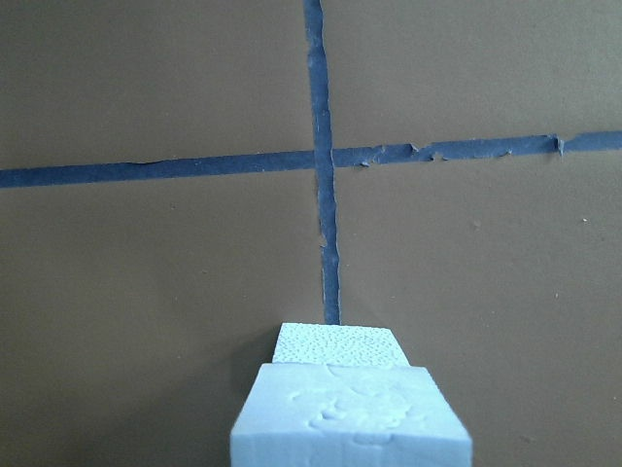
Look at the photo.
Compute the depth of the point at (x=20, y=257) in camera coordinates. Report lengths in mm. Return JSON.
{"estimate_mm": 245}

Length of the straight line joining the point at (x=438, y=181) and the point at (x=610, y=330), in mm? Return JSON.
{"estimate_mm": 128}

what is distance of the point at (x=438, y=181) to the camera
Report lengths in mm. Return JSON.
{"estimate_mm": 242}

i need the depth for the point at (x=424, y=282)
Report lengths in mm. Return JSON.
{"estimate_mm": 247}

Quick one: depth of the point at (x=593, y=259), in mm? Return JSON.
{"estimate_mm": 247}

Range to the point at (x=610, y=330), in mm? Return JSON.
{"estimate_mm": 250}

